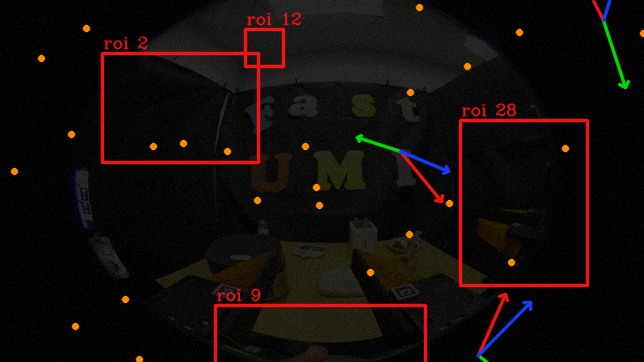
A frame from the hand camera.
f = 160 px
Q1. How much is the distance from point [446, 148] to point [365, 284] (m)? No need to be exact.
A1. About 1.20 metres

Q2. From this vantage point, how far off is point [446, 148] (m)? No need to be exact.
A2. About 0.86 metres

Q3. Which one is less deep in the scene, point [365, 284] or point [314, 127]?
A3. Point [365, 284]

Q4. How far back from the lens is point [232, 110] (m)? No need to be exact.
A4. About 1.04 metres

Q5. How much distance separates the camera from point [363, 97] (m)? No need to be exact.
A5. About 1.00 metres

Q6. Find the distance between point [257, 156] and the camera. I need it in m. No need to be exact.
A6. About 1.02 metres

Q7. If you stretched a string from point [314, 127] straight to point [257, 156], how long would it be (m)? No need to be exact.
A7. About 0.45 metres

